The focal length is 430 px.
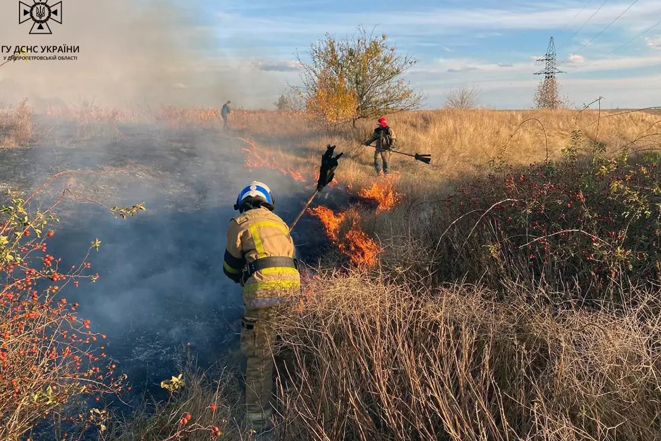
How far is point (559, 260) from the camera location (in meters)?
4.71

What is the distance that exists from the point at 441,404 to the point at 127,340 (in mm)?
4334

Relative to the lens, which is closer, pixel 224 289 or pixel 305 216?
pixel 224 289

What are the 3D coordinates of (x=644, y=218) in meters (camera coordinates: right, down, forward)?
(3.56, -0.02, 4.86)

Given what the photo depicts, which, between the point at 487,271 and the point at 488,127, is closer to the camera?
the point at 487,271

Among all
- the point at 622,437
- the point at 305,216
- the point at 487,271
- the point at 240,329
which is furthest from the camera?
the point at 305,216

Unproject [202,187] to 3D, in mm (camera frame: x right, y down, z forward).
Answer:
(-2820, -735, 9633)

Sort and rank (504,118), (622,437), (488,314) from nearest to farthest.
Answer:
(622,437), (488,314), (504,118)

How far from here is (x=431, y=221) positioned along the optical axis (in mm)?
7282

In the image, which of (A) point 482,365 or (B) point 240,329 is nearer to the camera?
(A) point 482,365

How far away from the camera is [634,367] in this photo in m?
2.95

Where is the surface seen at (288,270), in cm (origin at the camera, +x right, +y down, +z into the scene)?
(-44, 52, 452)

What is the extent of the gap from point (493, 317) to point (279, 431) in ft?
6.75

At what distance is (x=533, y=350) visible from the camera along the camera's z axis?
356cm

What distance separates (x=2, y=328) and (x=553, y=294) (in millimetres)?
4793

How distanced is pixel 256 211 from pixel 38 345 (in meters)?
2.22

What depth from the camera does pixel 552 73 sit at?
40352 mm

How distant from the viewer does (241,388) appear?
4917mm

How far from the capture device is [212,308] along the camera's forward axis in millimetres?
6403

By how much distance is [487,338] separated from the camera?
145 inches

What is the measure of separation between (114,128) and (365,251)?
30.9 feet

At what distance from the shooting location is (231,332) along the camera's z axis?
6.09 m

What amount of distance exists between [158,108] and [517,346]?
1834cm
